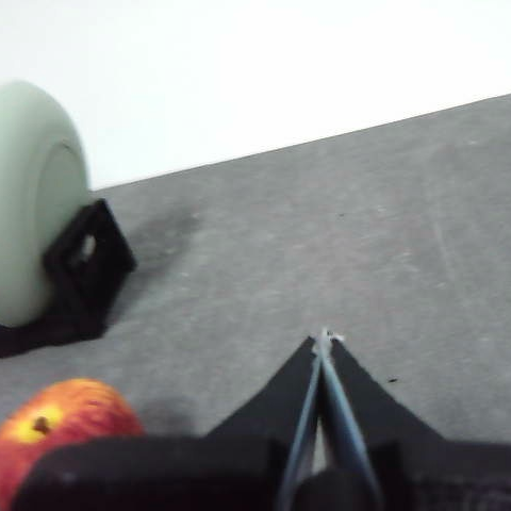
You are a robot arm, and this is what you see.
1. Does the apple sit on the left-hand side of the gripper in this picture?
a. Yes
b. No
a
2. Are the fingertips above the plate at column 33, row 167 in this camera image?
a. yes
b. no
b
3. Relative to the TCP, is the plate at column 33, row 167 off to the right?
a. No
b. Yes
a
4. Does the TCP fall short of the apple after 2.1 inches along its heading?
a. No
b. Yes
b
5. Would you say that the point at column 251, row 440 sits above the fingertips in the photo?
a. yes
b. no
b
